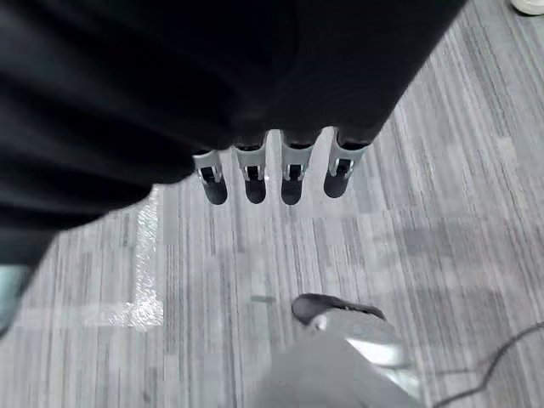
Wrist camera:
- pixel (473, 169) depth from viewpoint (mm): 589
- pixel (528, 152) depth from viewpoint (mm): 556
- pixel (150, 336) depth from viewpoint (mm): 670
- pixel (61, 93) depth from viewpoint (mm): 56
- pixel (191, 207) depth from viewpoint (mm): 672
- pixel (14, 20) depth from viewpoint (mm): 61
